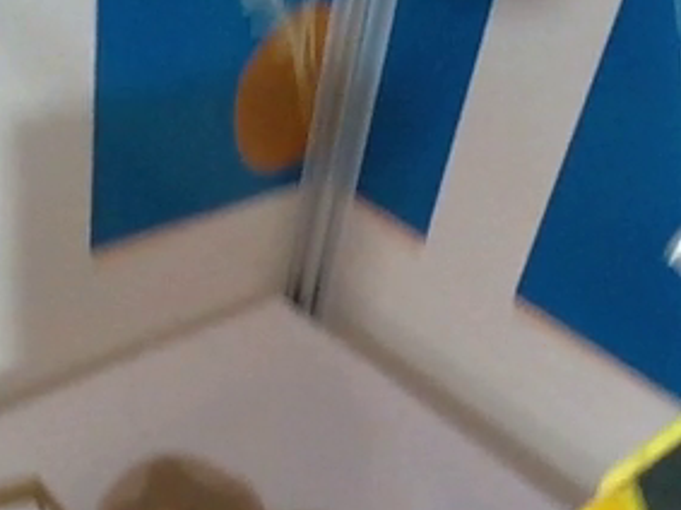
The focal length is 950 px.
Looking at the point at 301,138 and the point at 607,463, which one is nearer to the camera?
the point at 607,463

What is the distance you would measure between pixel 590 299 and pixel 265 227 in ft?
1.113

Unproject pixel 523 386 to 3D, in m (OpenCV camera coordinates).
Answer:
(0.179, 0.128, 0.911)

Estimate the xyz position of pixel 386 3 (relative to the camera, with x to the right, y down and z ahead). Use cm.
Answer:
(4.3, -22.6, 89.6)

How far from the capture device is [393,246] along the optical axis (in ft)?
3.217

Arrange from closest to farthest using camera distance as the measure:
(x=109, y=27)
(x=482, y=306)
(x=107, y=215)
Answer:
(x=109, y=27) < (x=107, y=215) < (x=482, y=306)

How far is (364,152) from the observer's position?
973 millimetres

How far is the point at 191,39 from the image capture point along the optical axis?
796 millimetres

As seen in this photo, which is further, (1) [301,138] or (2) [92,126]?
(1) [301,138]

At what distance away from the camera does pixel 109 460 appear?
79.1 centimetres

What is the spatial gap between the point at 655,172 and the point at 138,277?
0.461 m

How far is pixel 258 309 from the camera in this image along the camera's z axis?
1011 mm

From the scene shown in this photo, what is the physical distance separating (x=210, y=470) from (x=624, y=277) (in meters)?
0.384

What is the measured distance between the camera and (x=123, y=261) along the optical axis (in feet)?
2.810

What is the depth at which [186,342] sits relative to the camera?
0.942 metres

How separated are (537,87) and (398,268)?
250 millimetres

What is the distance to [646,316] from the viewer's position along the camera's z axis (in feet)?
2.628

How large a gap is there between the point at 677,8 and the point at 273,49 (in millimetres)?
344

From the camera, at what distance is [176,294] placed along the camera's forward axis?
93.0cm

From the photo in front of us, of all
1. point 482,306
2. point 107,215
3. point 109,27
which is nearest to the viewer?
point 109,27

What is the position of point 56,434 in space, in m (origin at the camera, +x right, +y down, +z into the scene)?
(-0.241, 0.153, 0.805)

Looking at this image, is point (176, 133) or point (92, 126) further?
point (176, 133)

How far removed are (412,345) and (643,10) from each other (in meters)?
0.413
